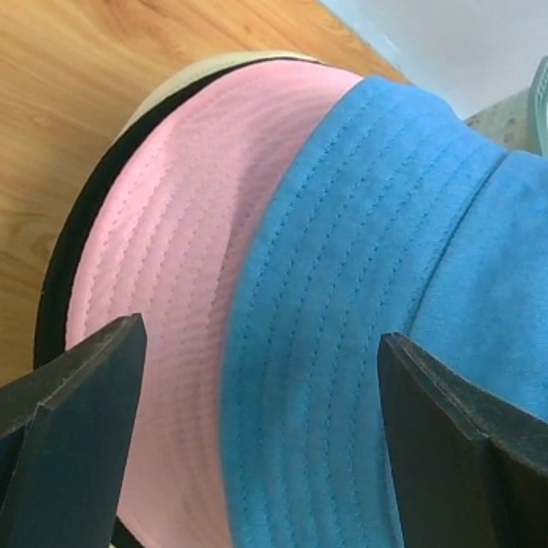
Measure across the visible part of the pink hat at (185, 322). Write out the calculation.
True span ≈ 17.9 cm
Edges: (139, 541), (240, 69)
Span in the image = √((240 - 139)² + (541 - 69)²) = 483 px
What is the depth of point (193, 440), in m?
0.20
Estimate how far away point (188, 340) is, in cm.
19.0
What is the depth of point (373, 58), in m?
0.67
